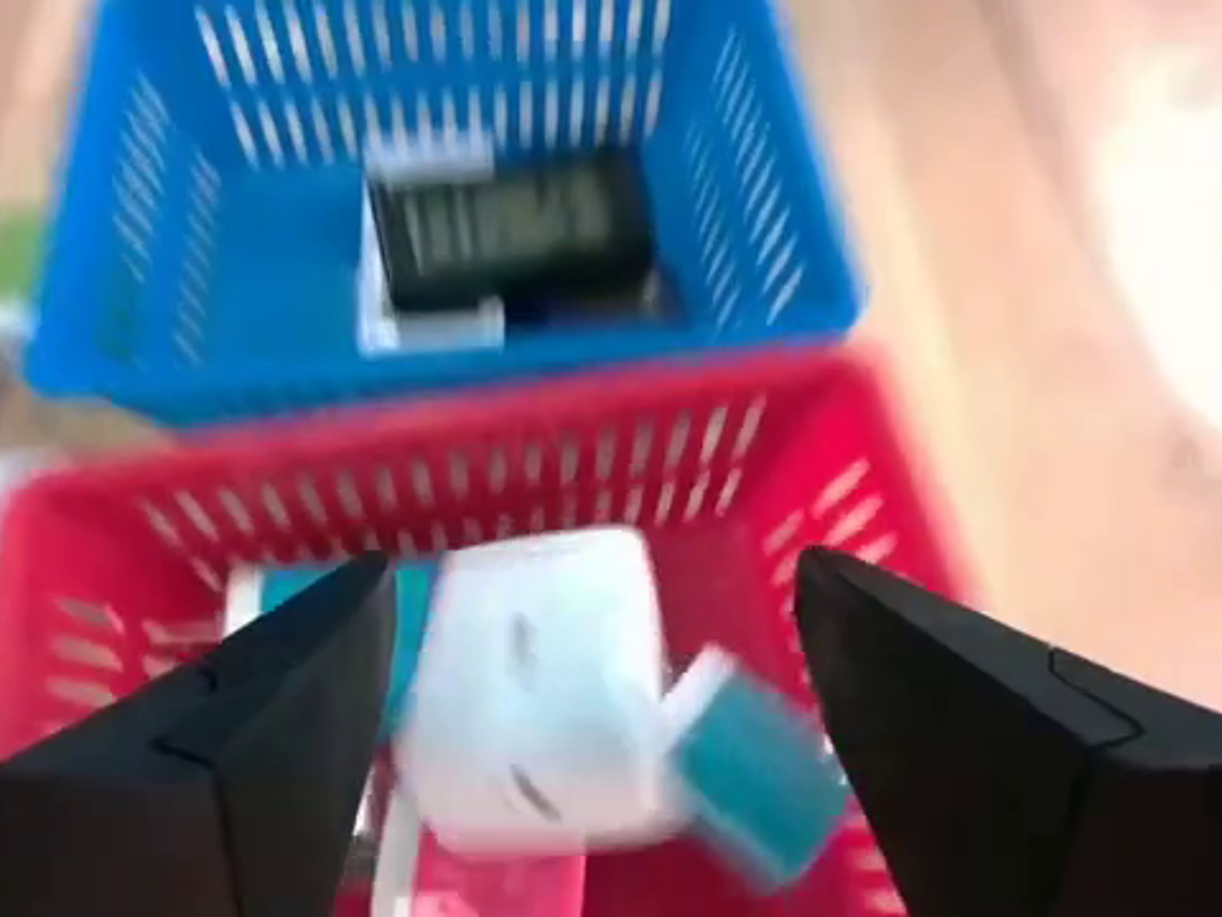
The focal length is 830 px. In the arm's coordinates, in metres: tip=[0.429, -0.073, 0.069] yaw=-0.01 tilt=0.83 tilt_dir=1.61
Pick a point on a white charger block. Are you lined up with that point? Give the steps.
White charger block: at (530, 734)
Spot straight below the gripper: (608, 644)
Offset right in the image ≈ -0.013 m
Offset up in the image ≈ -0.013 m
Image right, in the arm's axes = (cos(yaw), sin(yaw)) = (cos(-0.01), sin(-0.01)) = (1.000, -0.010)
Image up, in the arm's axes = (-sin(yaw), cos(yaw)) = (0.010, 1.000)
Move = offset right × image right + offset up × image up = -0.013 × (1.000, -0.010) + (-0.013) × (0.010, 1.000) = (-0.013, -0.013) m
Goal = tip + move = (0.429, -0.073) + (-0.013, -0.013) = (0.416, -0.086) m
Distance to move = √((-0.013)² + (-0.013)²) = 0.018 m
Lined up (within 0.02 m)? 0.018 < 0.02, so yes
